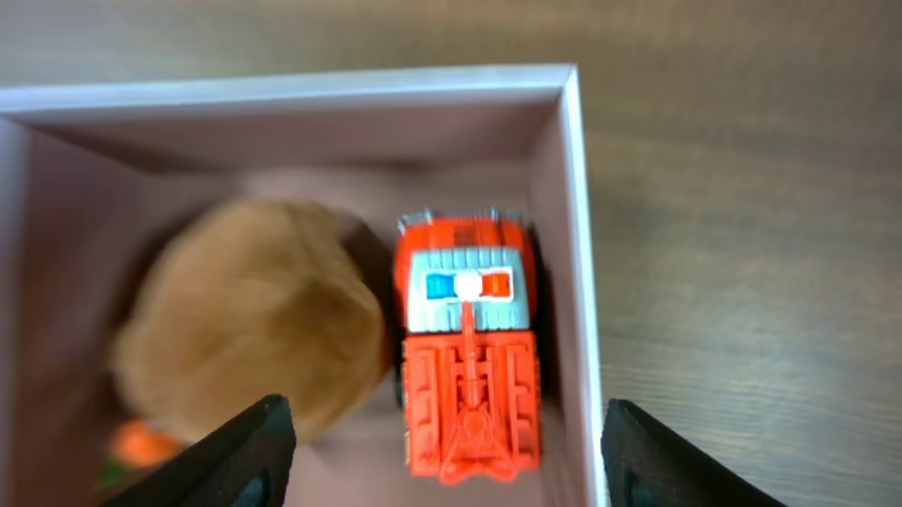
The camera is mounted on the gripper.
1. Should someone behind the camera, looking the same way, grab the brown plush with their right or left hand to avoid reaching across their body?
left
2. Turned upside down by a half turn, would the image show the brown plush in its left half?
no
